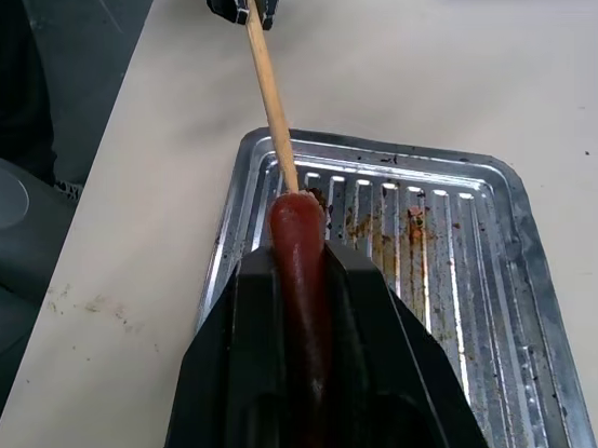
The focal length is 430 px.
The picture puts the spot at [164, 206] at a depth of two hundred millimetres.
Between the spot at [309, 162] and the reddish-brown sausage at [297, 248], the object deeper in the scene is the spot at [309, 162].
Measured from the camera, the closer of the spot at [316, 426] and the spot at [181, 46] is the spot at [316, 426].
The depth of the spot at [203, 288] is one hundred seventy millimetres.
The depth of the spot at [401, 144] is two hundred twenty-seven millimetres.
